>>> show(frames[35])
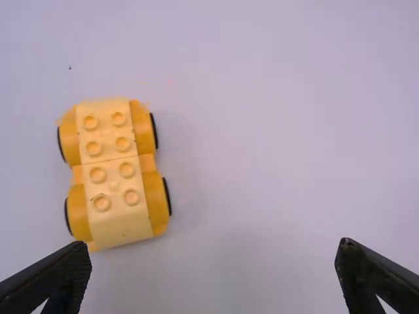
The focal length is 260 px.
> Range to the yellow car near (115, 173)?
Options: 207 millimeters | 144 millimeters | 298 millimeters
144 millimeters
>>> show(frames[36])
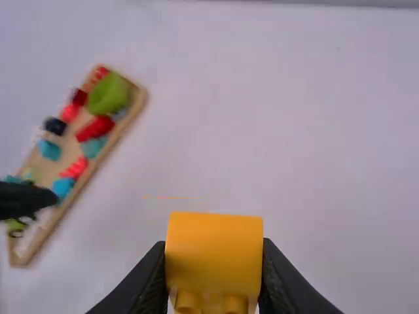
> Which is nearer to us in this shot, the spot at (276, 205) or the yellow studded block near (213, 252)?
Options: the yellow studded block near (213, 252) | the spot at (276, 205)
the yellow studded block near (213, 252)
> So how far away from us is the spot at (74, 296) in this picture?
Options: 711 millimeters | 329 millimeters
329 millimeters
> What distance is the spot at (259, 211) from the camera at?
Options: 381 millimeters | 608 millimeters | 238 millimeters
238 millimeters
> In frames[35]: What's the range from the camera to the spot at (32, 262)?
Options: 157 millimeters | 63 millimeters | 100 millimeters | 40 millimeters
157 millimeters
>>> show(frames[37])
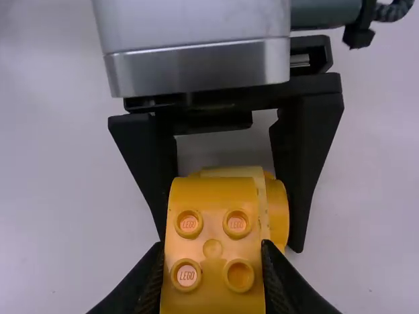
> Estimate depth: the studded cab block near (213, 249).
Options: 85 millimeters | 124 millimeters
85 millimeters
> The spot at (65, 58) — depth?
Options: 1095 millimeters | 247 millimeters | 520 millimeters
247 millimeters
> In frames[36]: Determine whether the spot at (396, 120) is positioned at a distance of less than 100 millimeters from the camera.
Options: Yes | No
No
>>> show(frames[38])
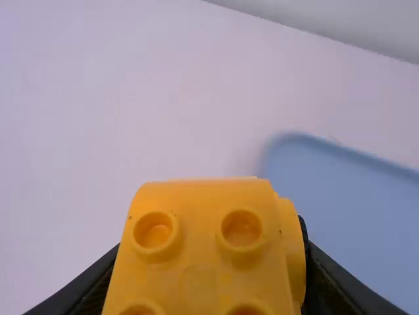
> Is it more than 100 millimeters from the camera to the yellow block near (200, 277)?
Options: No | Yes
No
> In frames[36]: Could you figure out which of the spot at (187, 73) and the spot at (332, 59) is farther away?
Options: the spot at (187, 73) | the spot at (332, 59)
the spot at (187, 73)
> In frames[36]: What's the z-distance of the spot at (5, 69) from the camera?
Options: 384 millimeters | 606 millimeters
606 millimeters
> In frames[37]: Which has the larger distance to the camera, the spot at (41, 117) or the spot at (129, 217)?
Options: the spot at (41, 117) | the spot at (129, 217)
the spot at (41, 117)
